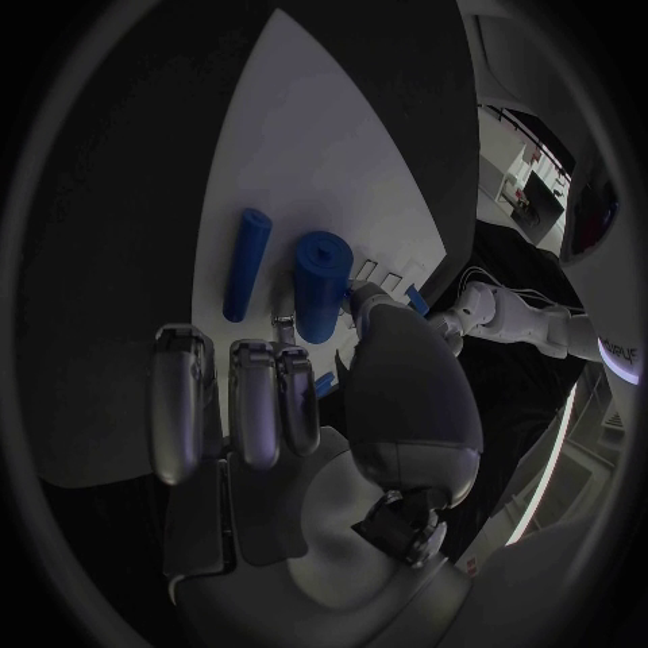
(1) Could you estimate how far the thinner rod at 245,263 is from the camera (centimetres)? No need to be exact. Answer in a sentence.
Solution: Relative to the camera, the thinner rod at 245,263 sits at a depth of 8 cm.
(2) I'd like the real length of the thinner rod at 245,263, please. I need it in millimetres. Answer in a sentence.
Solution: The real-world length of the thinner rod at 245,263 comes to approximately 52 mm.
